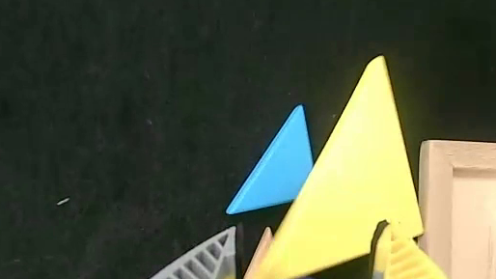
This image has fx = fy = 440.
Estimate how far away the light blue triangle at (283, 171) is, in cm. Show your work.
True size ≈ 1.8 cm
Endpoints: (261, 157), (302, 184)
Size in the image = √((302 - 261)² + (184 - 157)²) = 49 px
Distance = focal length · true size / size in the image = 440 · 1.8 / 49 = 16.2 cm
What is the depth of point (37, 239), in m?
0.153
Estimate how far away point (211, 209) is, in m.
0.159
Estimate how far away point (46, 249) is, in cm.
15.3
